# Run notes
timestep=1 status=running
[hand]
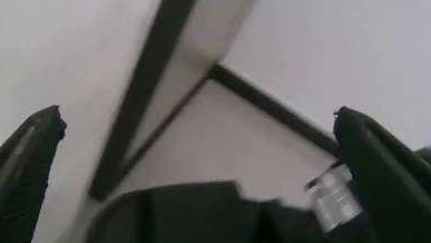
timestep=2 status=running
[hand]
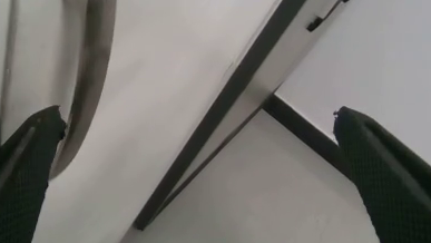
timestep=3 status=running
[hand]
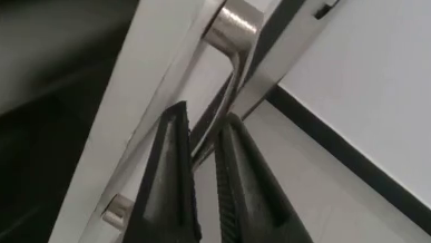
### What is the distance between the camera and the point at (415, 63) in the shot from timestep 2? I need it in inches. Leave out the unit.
36.8

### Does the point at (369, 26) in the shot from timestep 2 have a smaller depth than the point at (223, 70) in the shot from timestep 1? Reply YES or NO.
YES

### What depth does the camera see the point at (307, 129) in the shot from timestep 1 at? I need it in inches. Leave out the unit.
46.5

